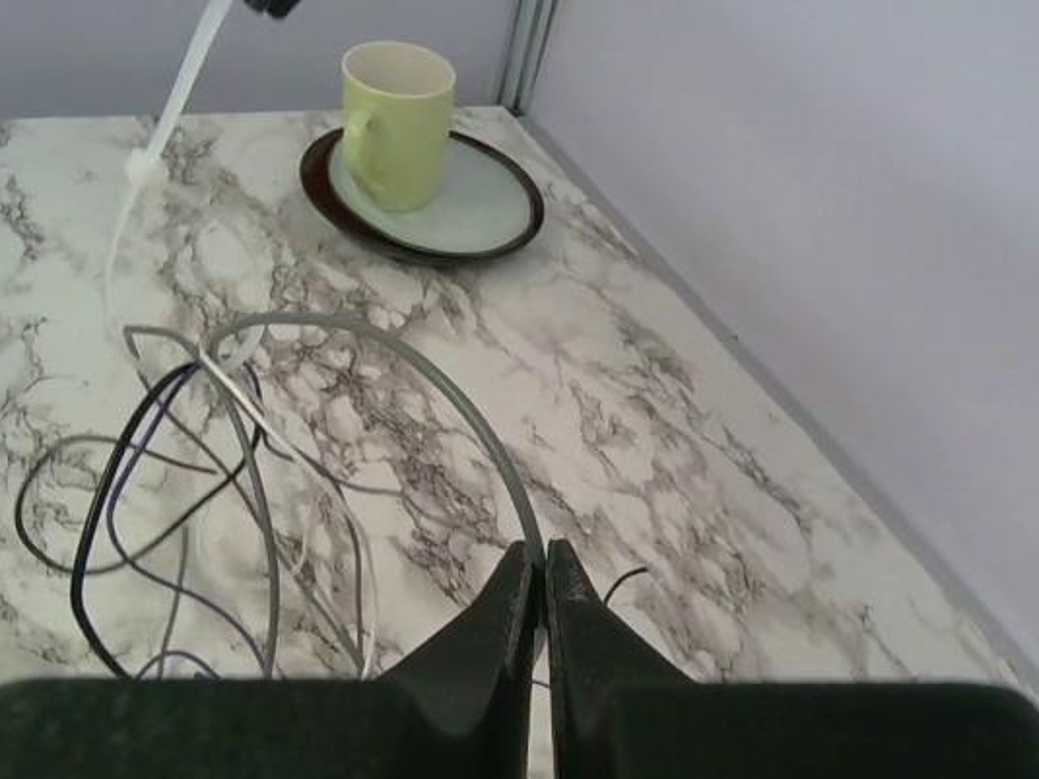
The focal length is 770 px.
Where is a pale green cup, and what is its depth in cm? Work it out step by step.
Location: (402, 179)
Edges: (390, 210), (400, 44)
Apparent size = sqrt((400 - 390)^2 + (210 - 44)^2) = 166 px
True size: about 12.3 cm
Distance = focal length * true size / apparent size = 770 * 12.3 / 166 = 57.1 cm
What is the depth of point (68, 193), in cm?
56.5
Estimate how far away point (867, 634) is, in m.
0.489
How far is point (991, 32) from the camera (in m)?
0.467
